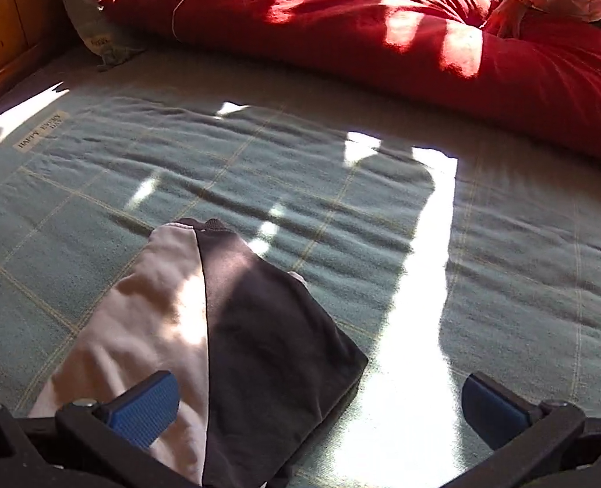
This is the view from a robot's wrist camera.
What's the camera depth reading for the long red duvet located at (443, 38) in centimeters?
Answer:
64 cm.
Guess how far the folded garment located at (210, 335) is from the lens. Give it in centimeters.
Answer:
36 cm.
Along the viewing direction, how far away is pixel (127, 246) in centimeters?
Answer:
47 cm.
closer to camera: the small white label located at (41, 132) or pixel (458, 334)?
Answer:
Pixel (458, 334).
